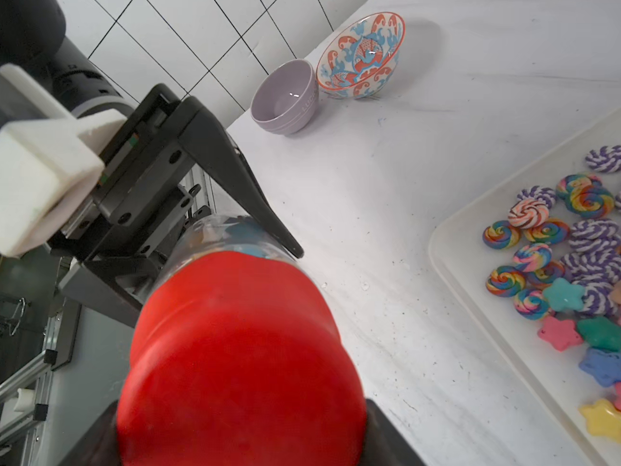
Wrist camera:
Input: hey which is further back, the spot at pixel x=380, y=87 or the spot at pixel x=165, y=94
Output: the spot at pixel x=380, y=87
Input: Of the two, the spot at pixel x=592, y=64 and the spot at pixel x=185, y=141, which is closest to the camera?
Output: the spot at pixel x=185, y=141
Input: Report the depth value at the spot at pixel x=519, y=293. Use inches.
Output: 12.2 inches
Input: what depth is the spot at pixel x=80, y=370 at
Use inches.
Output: 22.3 inches
